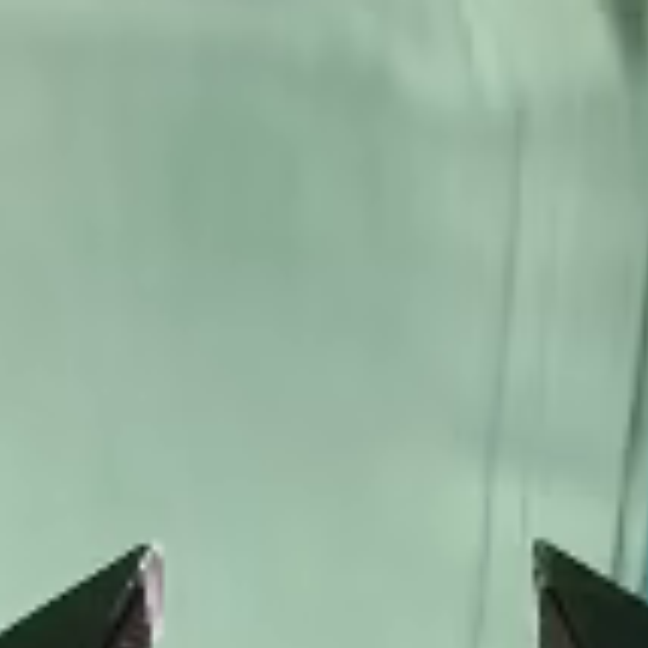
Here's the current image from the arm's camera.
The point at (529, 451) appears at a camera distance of twenty-six centimetres.
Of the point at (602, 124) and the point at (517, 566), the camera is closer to the point at (602, 124).
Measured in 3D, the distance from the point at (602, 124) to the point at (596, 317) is four centimetres.
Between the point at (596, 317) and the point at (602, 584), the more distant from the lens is the point at (596, 317).
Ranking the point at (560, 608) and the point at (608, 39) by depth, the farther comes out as the point at (608, 39).
